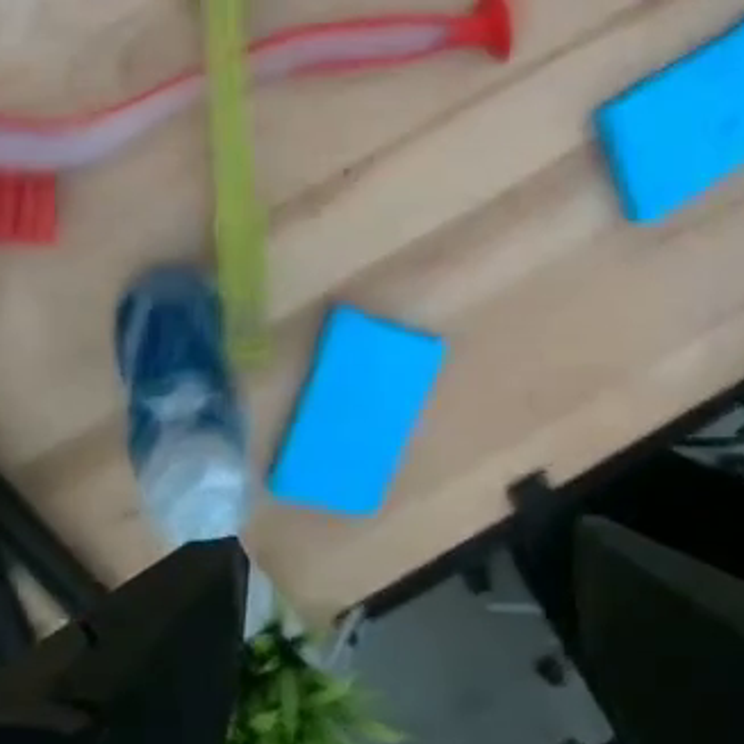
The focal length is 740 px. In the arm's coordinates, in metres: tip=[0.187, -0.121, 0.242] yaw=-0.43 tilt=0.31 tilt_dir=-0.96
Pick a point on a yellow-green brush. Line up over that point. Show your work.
Yellow-green brush: at (230, 194)
Going straight down, the gripper lands at: (207, 196)
Offset right in the picture ≈ 0.008 m
Offset up in the picture ≈ 0.004 m
Picture right, in the arm's axes = (cos(yaw), sin(yaw)) = (cos(-0.43), sin(-0.43)) = (0.909, -0.417)
Picture up, in the arm's axes = (-sin(yaw), cos(yaw)) = (0.417, 0.909)
Move = offset right × picture right + offset up × picture up = 0.008 × (0.909, -0.417) + 0.004 × (0.417, 0.909) = (0.009, 0.000) m
Goal = tip + move = (0.187, -0.121) + (0.009, 0.000) = (0.196, -0.121) m
Length of the move = √(0.009² + 0.000²) = 0.009 m
Lined up before the move (within 0.02 m)? 0.009 < 0.02, so yes
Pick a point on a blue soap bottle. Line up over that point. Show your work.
Blue soap bottle: at (178, 408)
Going straight down, the gripper lands at: (207, 196)
Offset right in the picture ≈ -0.027 m
Offset up in the picture ≈ -0.037 m
Picture right, in the arm's axes = (cos(yaw), sin(yaw)) = (cos(-0.43), sin(-0.43)) = (0.909, -0.417)
Picture up, in the arm's axes = (-sin(yaw), cos(yaw)) = (0.417, 0.909)
Move = offset right × picture right + offset up × picture up = -0.027 × (0.909, -0.417) + (-0.037) × (0.417, 0.909) = (-0.040, -0.022) m
Goal = tip + move = (0.187, -0.121) + (-0.040, -0.022) = (0.147, -0.143) m
Length of the move = √((-0.040)² + (-0.022)²) = 0.046 m
Lined up before the move (within 0.02 m)? 0.046 ≥ 0.02, so no
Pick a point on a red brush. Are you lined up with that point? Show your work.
Red brush: at (55, 155)
Going straight down, the gripper lands at: (207, 196)
Offset right in the picture ≈ -0.058 m
Offset up in the picture ≈ 0.024 m
Picture right, in the arm's axes = (cos(yaw), sin(yaw)) = (cos(-0.43), sin(-0.43)) = (0.909, -0.417)
Picture up, in the arm's axes = (-sin(yaw), cos(yaw)) = (0.417, 0.909)
Move = offset right × picture right + offset up × picture up = -0.058 × (0.909, -0.417) + 0.024 × (0.417, 0.909) = (-0.043, 0.046) m
Goal = tip + move = (0.187, -0.121) + (-0.043, 0.046) = (0.144, -0.075) m
Length of the move = √((-0.043)² + 0.046²) = 0.063 m
Lined up (within 0.02 m)? 0.063 ≥ 0.02, so no
